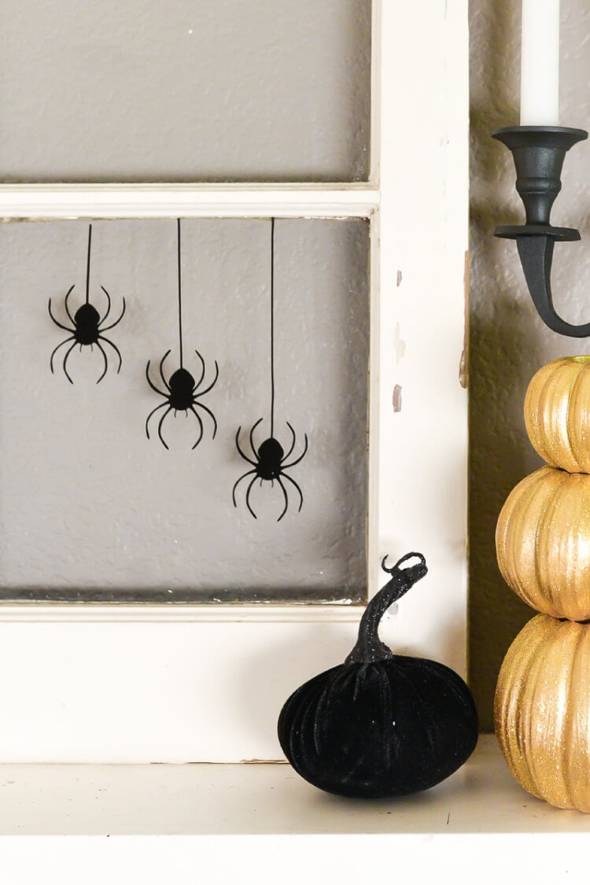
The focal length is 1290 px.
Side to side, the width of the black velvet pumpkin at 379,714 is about 3.7 inches.
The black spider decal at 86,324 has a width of 1.6 inches.
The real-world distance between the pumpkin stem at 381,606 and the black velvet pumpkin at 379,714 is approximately 2.6 inches.
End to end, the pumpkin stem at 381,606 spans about 2.8 inches.
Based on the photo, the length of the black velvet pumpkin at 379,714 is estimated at 5.3 inches.
